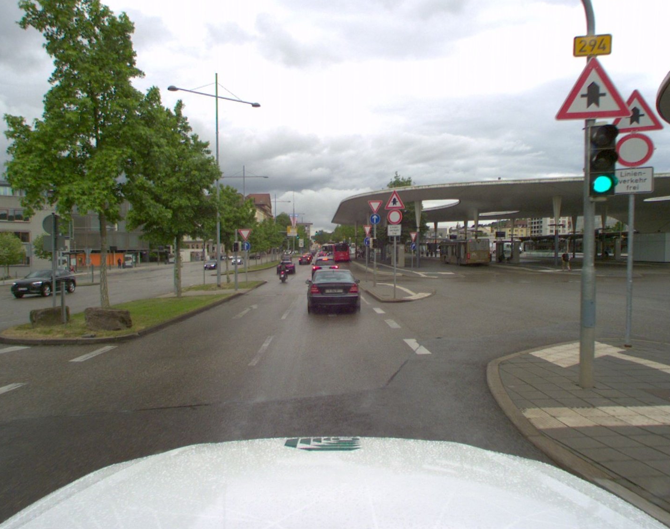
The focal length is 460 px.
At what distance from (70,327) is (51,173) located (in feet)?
12.3

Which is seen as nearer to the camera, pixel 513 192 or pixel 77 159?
pixel 77 159

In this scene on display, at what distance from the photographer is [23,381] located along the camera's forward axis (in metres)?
6.28

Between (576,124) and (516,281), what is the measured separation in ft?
81.9

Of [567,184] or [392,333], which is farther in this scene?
[567,184]

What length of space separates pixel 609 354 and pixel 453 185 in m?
35.8

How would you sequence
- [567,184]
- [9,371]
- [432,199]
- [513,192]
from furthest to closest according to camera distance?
[432,199]
[513,192]
[567,184]
[9,371]

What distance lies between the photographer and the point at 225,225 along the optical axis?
30.2 metres

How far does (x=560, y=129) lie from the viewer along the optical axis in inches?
223

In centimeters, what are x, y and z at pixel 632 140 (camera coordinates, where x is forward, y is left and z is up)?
(827, -521, 215)

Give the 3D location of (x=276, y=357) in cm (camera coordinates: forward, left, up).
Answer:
(783, 102, -159)

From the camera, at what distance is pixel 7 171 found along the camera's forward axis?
33.1 feet

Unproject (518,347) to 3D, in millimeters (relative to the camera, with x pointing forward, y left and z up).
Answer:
(8357, -3283, -1469)

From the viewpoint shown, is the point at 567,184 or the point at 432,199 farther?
the point at 432,199

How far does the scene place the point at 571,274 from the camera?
33.5 m

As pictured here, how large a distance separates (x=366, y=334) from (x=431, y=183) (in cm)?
3542

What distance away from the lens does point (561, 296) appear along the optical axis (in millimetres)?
19205

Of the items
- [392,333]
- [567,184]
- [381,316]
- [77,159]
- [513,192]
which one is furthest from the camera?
[513,192]

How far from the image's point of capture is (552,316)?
1234cm

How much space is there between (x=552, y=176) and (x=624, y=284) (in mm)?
16994

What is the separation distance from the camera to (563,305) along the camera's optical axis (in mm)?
15402

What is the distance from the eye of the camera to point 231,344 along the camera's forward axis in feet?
29.4

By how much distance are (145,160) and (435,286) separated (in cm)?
1800
